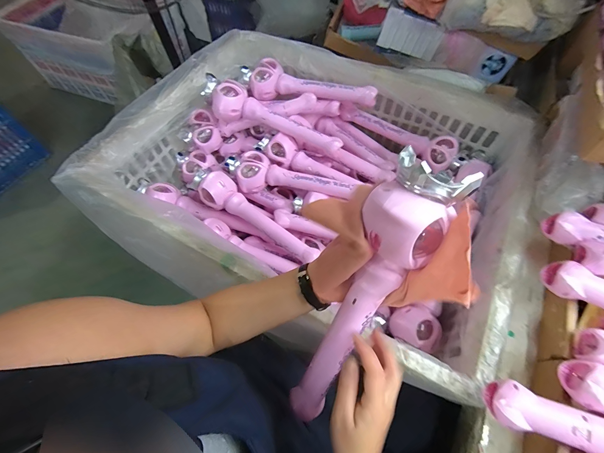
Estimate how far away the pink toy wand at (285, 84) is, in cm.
74.8
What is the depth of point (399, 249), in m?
0.288
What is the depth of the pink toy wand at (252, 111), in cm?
70.5
